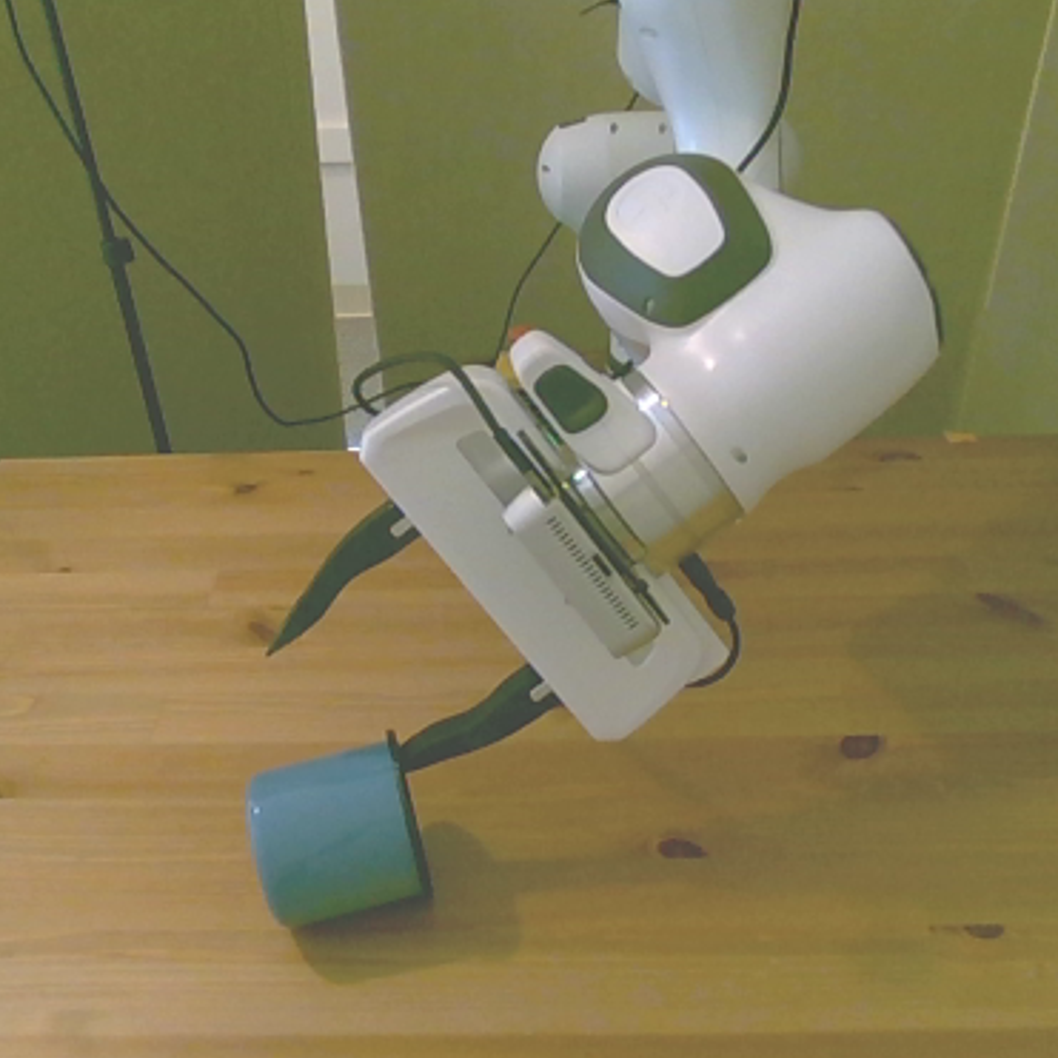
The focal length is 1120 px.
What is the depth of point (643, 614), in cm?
54.2
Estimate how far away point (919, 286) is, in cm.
48.5
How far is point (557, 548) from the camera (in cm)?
53.2
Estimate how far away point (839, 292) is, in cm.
48.4
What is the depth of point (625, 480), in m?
0.497
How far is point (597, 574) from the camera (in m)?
0.536
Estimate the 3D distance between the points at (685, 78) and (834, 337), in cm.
26.5
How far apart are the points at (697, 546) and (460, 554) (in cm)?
11.1
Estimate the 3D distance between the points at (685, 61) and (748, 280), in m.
0.224
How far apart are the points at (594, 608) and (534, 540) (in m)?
0.045
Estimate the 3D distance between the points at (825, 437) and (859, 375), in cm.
3.2
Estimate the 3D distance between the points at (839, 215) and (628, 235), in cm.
9.6
